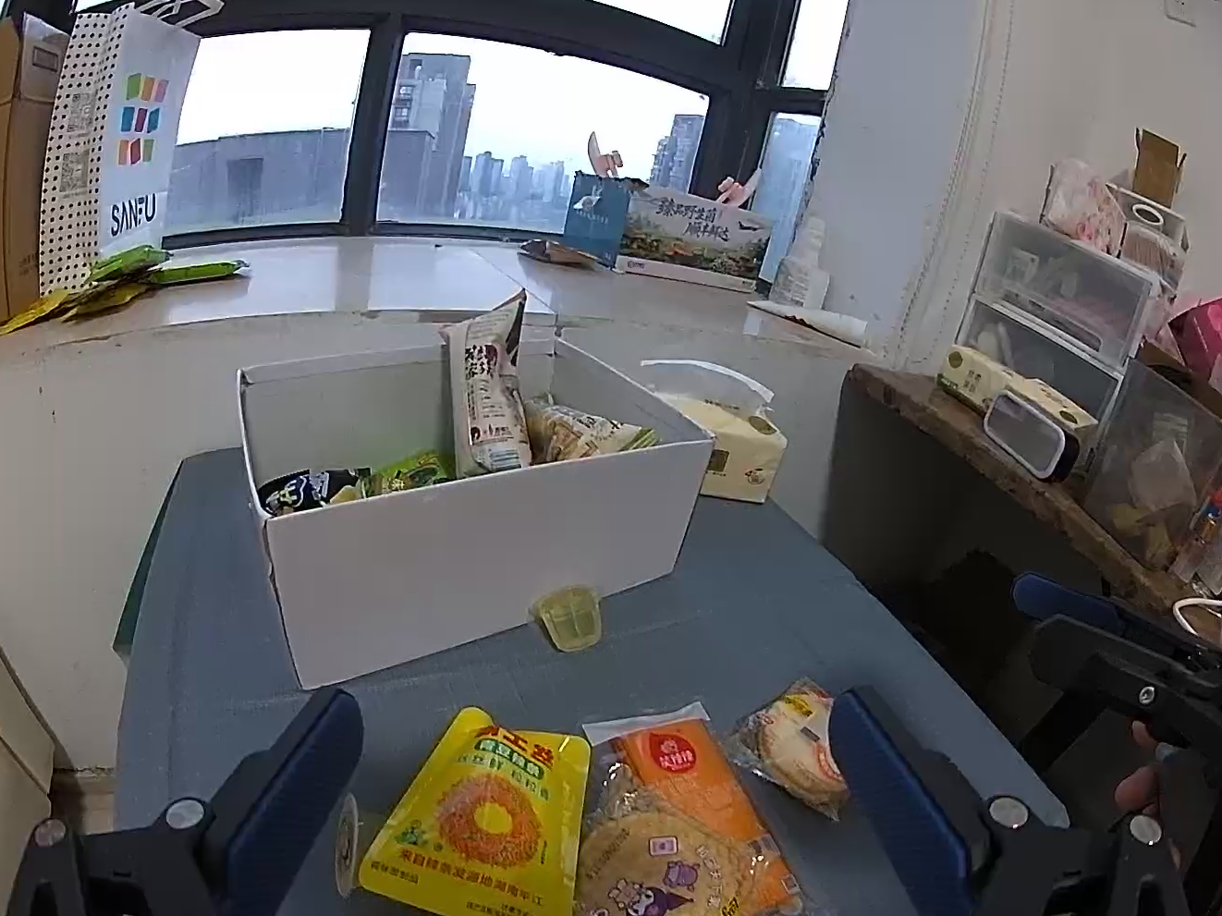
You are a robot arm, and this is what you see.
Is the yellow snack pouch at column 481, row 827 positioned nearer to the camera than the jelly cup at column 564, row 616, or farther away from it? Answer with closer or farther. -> closer
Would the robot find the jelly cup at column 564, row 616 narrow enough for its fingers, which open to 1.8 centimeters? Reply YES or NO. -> NO
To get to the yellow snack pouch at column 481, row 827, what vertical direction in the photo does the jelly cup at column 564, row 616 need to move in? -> down
